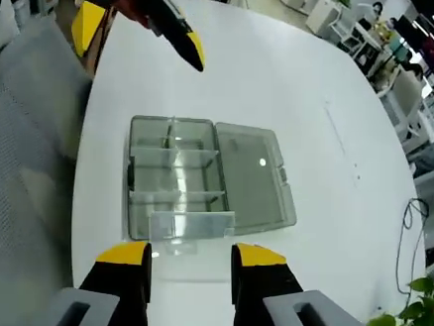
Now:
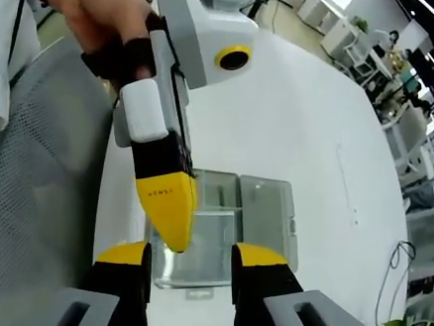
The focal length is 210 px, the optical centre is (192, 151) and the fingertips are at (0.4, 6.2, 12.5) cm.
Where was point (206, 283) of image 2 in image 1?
[191, 240]
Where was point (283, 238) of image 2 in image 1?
[275, 188]
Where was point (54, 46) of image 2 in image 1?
[32, 26]
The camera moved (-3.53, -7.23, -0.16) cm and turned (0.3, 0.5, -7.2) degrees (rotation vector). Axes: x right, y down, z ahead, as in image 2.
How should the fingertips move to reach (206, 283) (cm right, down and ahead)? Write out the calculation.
In image 1: (191, 240)
Lens distortion: too large to triangulate
Depth by eye ≈ 23.0 cm
Right of the camera ≈ 1.8 cm
Down from the camera ≈ 17.0 cm
Offset = (right, down, depth) - fingertips = (1.8, 17.0, 23.0) - (0.4, 6.2, 12.5) = (1.4, 10.8, 10.5) cm
Would the fingertips close on that exact spot? no
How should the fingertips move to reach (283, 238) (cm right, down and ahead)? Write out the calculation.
In image 1: (275, 188)
Lens distortion: too large to triangulate
Depth by eye ≈ 30.9 cm
Right of the camera ≈ 15.5 cm
Down from the camera ≈ 14.8 cm
Offset = (right, down, depth) - fingertips = (15.5, 14.8, 30.9) - (0.4, 6.2, 12.5) = (15.1, 8.6, 18.4) cm
Would the fingertips close on that exact spot? no
